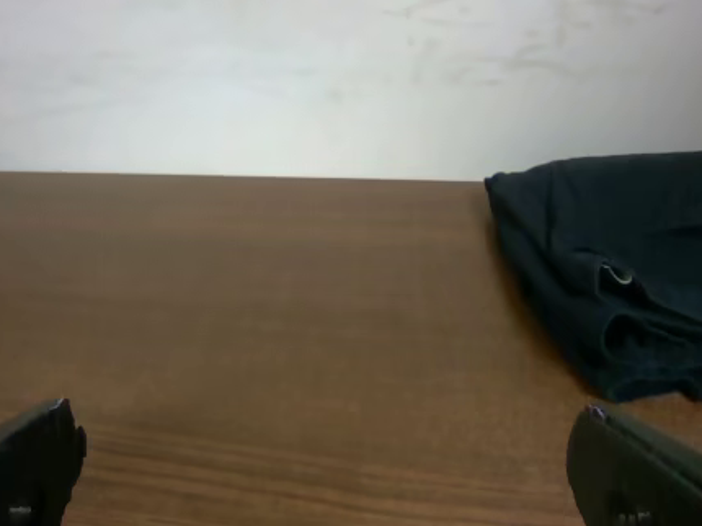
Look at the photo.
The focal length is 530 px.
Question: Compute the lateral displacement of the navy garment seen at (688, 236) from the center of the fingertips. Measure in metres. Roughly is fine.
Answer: right: 0.28 metres

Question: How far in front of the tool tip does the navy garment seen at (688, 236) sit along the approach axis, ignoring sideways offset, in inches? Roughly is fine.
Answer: approx. 12 inches

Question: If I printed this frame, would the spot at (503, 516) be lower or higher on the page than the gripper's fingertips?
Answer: lower

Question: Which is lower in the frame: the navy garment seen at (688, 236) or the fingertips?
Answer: the fingertips

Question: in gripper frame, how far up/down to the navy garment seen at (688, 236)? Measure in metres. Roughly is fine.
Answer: down: 0.10 metres

